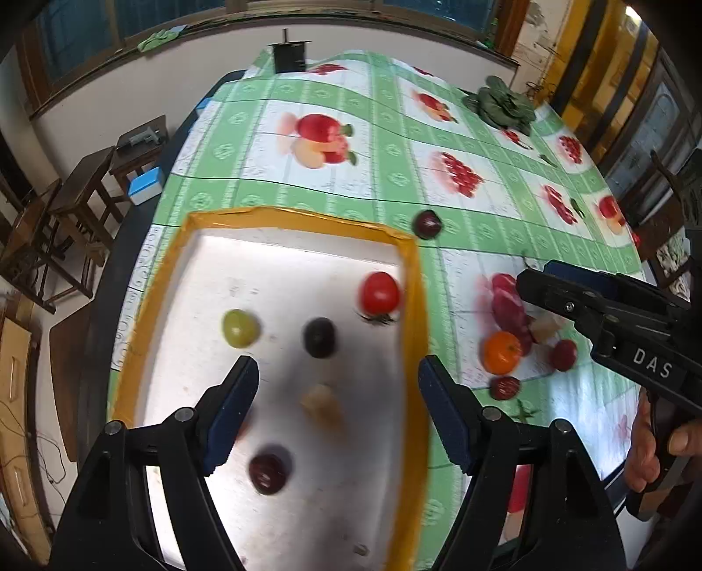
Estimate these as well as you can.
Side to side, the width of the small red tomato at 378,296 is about 1.2 in.
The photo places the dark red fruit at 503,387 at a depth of 6.9 in.
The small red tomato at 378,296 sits 7.5 in from the camera.
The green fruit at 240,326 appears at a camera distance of 6.8 in.
